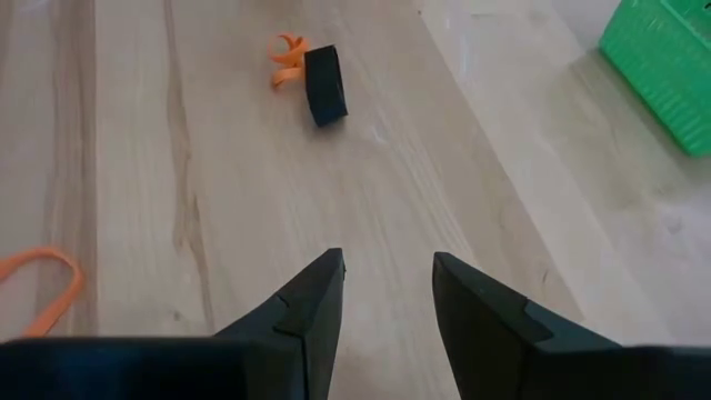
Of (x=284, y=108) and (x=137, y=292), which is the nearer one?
(x=137, y=292)

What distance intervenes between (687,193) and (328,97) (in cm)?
26.1

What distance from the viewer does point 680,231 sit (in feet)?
0.775

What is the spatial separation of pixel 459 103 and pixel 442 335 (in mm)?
199

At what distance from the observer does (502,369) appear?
6.6cm

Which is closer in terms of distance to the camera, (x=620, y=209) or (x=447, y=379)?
(x=447, y=379)

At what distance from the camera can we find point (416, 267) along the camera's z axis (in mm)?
195

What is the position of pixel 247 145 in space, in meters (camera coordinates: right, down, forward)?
(-0.065, -0.034, 0.212)

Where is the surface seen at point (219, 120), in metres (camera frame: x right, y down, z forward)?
(-0.084, -0.049, 0.216)

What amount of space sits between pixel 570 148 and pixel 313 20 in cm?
21.1

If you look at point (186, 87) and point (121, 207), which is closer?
point (121, 207)

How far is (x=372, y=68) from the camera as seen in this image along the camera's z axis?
259mm

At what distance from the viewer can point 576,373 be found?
0.048m

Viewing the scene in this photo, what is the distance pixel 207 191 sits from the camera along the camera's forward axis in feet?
0.638

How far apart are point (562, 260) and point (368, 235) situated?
4.61 inches

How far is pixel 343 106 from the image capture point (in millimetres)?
217

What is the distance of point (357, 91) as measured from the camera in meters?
0.246
